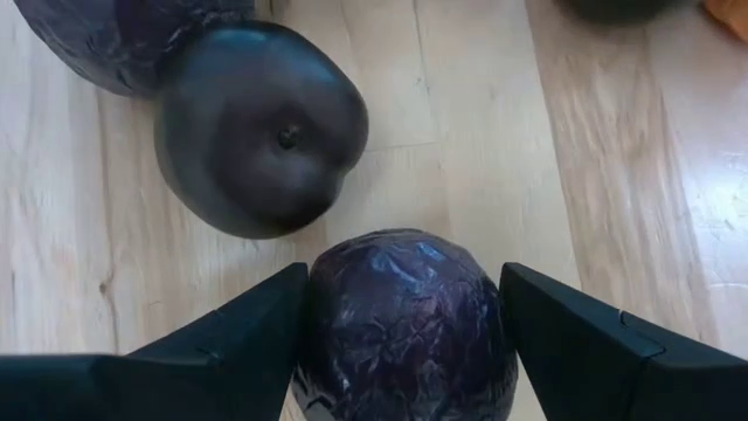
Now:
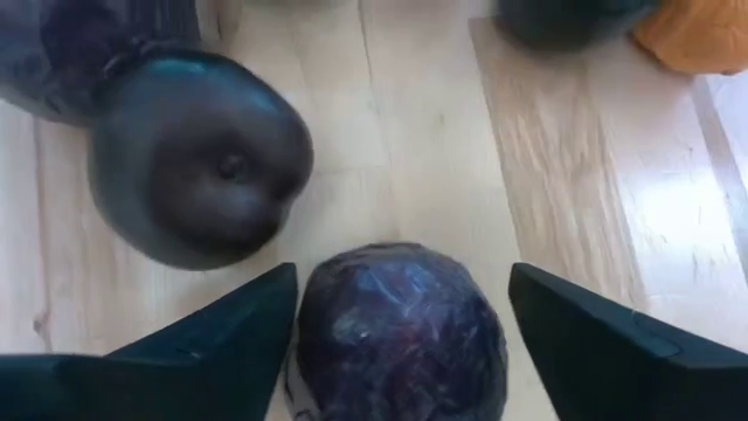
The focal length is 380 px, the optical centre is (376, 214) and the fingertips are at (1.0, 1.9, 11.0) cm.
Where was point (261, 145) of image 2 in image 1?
[320, 115]
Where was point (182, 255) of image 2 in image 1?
[239, 224]
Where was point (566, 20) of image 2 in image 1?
out of view
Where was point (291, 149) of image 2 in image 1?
[349, 118]
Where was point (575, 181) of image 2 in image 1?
[633, 162]
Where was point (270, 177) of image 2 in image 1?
[327, 147]
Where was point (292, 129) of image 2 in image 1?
[350, 99]
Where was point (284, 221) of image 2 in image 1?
[338, 193]
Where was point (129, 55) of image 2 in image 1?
[192, 26]
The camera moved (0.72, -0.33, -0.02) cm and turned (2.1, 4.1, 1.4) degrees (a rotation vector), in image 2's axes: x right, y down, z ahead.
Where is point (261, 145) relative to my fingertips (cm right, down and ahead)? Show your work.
Same point in image 1: (320, 115)
Lens distortion: small
With the camera's turn undone = (320, 115) rotated by (-2.1, -4.1, -1.4) degrees = (290, 130)
Parallax in x = 290 - 261 = 29 px
Pixels from centre = 290 - 376 = -86 px
Depth = (focal length * move right - pixels from centre * move ahead) / parallax = (380 * 0.72 - (-86) * (-0.02)) / 29 = (273.6 - 1.72) / 29 = 271.88 / 29 = 9.4 cm
Right of the camera = (x - centre x) * depth / focal length = (261 - 376) * 9.4 / 380 = -2.8 cm
Down from the camera = (y - centre y) * depth / focal length = (145 - 214) * 9.4 / 380 = -1.7 cm
Offset = (right, down, depth) - fingertips = (-2.8, -1.7, 9.4) - (1.0, 1.9, 11.0) = (-3.8, -3.6, -1.6) cm
Would closing now pinch that exact spot? no
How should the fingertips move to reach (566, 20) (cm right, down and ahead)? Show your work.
Same point in image 1: out of view, so can't triangulate
Depth: about 12.2 cm
Right of the camera = (x - centre x) * depth / focal length = (566 - 376) * 12.2 / 380 = 6.1 cm
Down from the camera = (y - centre y) * depth / focal length = (20 - 214) * 12.2 / 380 = -6.2 cm
Offset = (right, down, depth) - fingertips = (6.1, -6.2, 12.2) - (1.0, 1.9, 11.0) = (5.1, -8.1, 1.2) cm
Would closing now pinch that exact spot? no
